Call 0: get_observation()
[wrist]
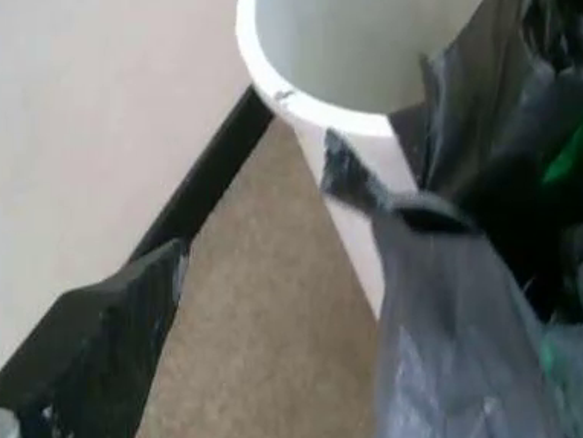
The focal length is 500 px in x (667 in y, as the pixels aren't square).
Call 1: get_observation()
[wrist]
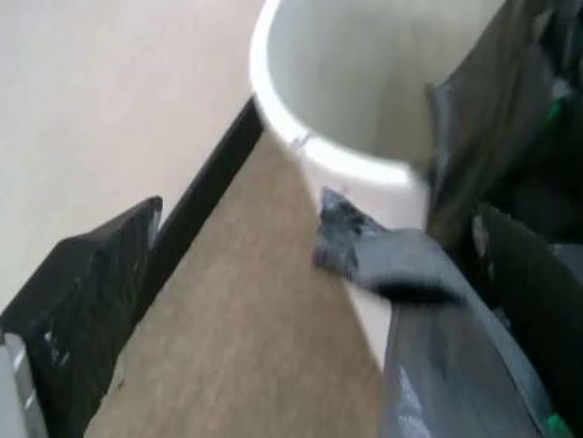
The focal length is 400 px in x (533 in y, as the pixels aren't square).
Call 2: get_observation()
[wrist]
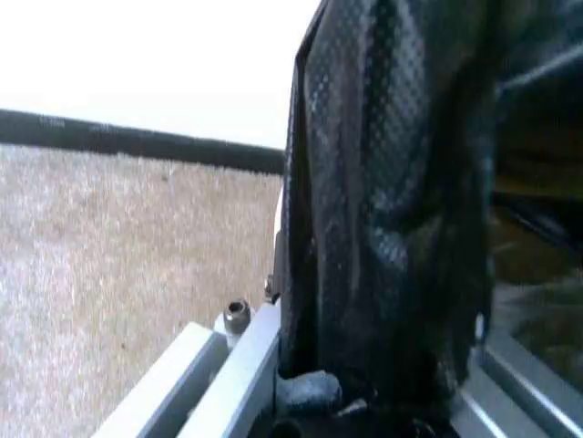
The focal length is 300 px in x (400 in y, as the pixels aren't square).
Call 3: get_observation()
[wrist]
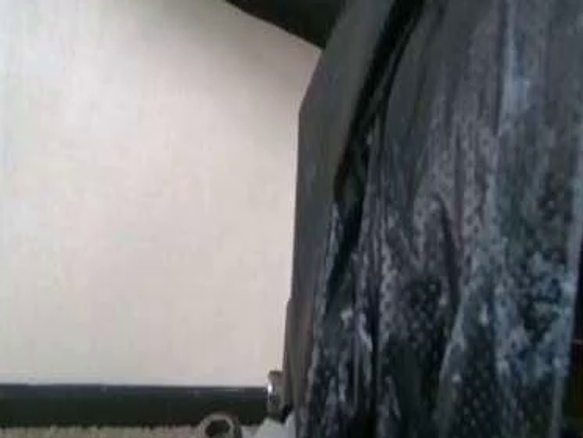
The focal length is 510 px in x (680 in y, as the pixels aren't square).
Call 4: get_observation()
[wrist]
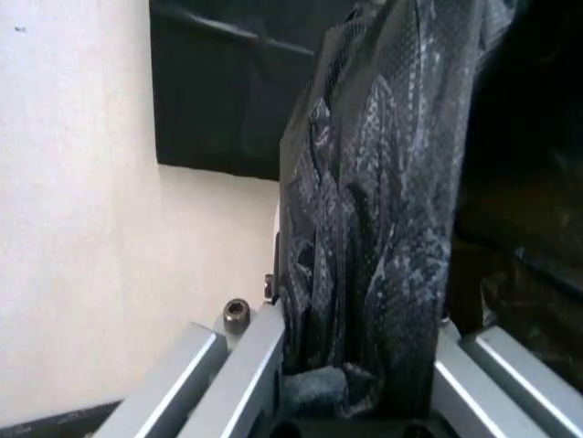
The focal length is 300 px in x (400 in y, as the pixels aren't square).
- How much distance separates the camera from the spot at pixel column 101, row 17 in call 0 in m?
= 0.517
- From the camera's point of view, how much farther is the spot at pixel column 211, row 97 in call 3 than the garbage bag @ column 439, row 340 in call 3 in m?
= 0.348
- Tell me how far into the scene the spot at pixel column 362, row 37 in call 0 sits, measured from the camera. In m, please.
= 0.390
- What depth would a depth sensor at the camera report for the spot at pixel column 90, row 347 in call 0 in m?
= 0.090
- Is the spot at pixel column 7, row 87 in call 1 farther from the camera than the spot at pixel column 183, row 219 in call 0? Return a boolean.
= False
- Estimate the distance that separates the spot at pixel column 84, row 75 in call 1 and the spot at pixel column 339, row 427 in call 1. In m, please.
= 0.391
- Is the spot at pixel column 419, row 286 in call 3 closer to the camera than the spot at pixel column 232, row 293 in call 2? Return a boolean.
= True
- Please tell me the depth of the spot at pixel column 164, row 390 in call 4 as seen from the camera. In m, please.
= 0.065
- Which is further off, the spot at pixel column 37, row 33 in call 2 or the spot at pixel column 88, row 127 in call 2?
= spot at pixel column 88, row 127 in call 2
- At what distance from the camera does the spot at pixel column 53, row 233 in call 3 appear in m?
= 0.440
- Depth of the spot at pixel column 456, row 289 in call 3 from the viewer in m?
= 0.068
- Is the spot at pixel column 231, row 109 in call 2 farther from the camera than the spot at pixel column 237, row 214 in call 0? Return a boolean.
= False
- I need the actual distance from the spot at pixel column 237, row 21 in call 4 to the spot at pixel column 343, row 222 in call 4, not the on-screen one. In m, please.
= 0.267
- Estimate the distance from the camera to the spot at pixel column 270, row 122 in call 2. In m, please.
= 0.507
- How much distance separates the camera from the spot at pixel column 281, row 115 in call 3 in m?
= 0.446
